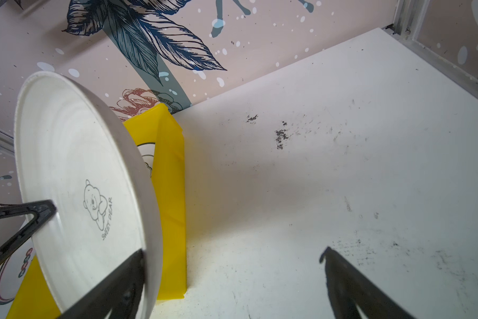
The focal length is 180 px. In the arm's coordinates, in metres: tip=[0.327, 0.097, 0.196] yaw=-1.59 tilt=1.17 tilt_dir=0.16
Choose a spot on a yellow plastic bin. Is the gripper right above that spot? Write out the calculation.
Yellow plastic bin: at (28, 301)
Going straight down, the gripper lands at: (290, 286)
Error right in the picture ≈ -0.362 m
Error up in the picture ≈ -0.010 m
Picture right, in the arm's axes = (cos(yaw), sin(yaw)) = (cos(-1.59), sin(-1.59)) = (-0.019, -1.000)
Picture up, in the arm's axes = (-sin(yaw), cos(yaw)) = (1.000, -0.019)
Move = error right × picture right + error up × picture up = -0.362 × (-0.019, -1.000) + (-0.010) × (1.000, -0.019) = (-0.003, 0.362) m
Goal = tip + move = (0.327, 0.097) + (-0.003, 0.362) = (0.324, 0.459) m
Distance to move = √((-0.003)² + 0.362²) = 0.362 m
Lined up (within 0.02 m)? 0.362 ≥ 0.02, so no
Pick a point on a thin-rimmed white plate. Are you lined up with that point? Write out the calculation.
Thin-rimmed white plate: at (81, 167)
Going straight down, the gripper lands at: (290, 286)
Error right in the picture ≈ -0.133 m
Error up in the picture ≈ 0.072 m
Picture right, in the arm's axes = (cos(yaw), sin(yaw)) = (cos(-1.59), sin(-1.59)) = (-0.019, -1.000)
Picture up, in the arm's axes = (-sin(yaw), cos(yaw)) = (1.000, -0.019)
Move = error right × picture right + error up × picture up = -0.133 × (-0.019, -1.000) + 0.072 × (1.000, -0.019) = (0.075, 0.132) m
Goal = tip + move = (0.327, 0.097) + (0.075, 0.132) = (0.402, 0.229) m
Distance to move = √(0.075² + 0.132²) = 0.152 m
Lined up (within 0.02 m)? 0.152 ≥ 0.02, so no
